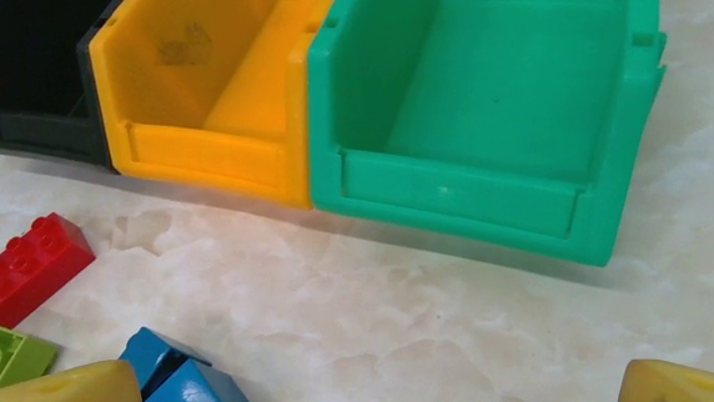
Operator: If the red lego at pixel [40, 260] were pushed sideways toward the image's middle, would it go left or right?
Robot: right
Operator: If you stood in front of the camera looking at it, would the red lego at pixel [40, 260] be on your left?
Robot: no
